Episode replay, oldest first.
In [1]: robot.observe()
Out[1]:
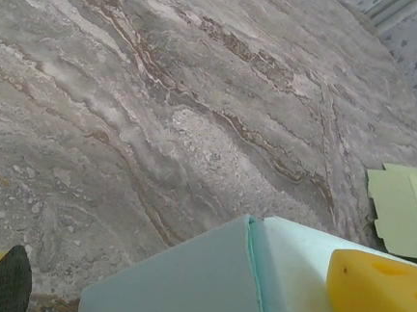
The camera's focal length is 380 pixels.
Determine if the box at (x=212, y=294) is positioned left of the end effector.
no
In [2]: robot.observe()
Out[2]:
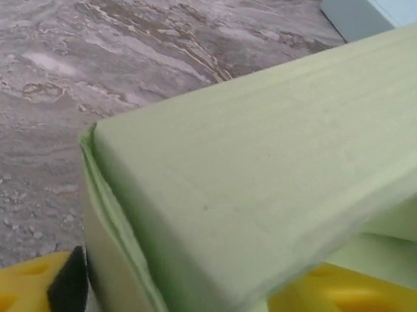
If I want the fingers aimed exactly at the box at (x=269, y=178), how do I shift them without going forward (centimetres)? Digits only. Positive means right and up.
[2.0, 2.8]
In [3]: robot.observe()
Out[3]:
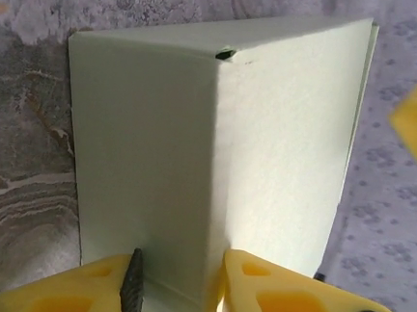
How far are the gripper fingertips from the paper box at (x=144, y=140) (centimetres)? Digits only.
3.6
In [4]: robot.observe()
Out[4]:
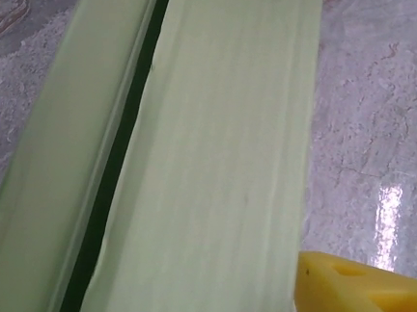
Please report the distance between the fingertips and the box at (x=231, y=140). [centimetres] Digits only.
3.7
